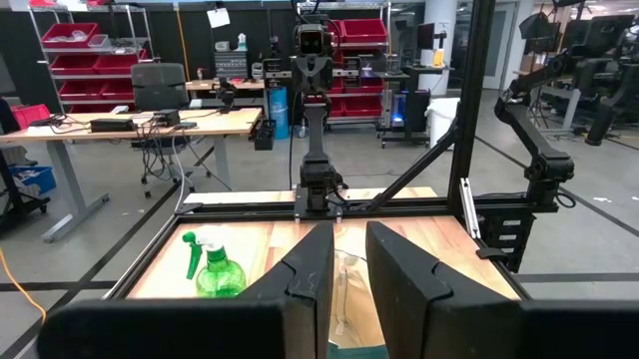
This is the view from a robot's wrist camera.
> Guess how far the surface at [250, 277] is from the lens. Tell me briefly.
It's roughly 0.64 metres from the lens.
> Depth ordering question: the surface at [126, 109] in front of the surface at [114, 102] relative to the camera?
Yes.
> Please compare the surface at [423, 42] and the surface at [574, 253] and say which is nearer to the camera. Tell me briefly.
The surface at [574, 253], it seems.
